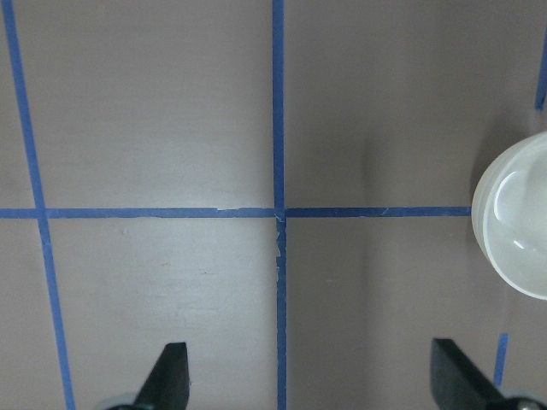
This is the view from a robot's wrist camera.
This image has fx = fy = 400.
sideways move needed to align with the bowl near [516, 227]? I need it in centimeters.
Right by 22.4 centimeters
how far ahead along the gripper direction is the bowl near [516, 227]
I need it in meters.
0.236 meters
